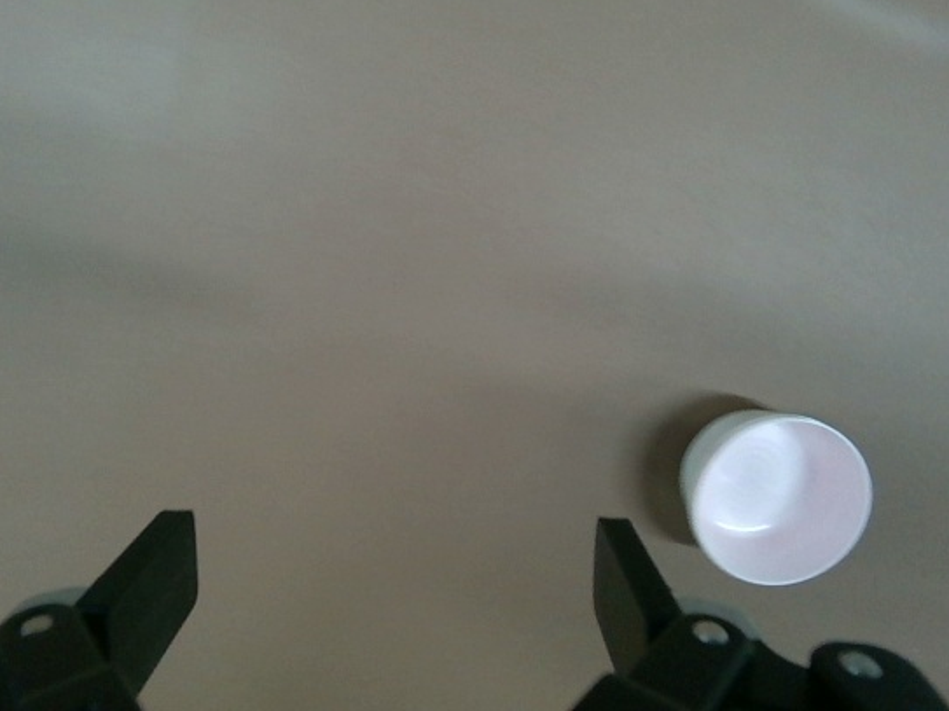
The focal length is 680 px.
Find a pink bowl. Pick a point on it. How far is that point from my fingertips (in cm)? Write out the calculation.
Where the fingertips would meet: at (396, 555), depth: about 16.4 cm
Pink bowl: at (778, 497), depth: about 47.1 cm
Forward = object depth - fingertip depth = 47.1 - 16.4 = 30.7 cm
Right of the fingertips: about 24.8 cm
Down from the fingertips: about 7.6 cm
Distance = sqrt(forward^2 + right^2 + down^2) = sqrt(30.7^2 + 24.8^2 + 7.6^2) = 40.2 cm
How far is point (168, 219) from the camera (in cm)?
45.1
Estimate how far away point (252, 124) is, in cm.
44.4
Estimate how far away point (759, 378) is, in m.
0.48
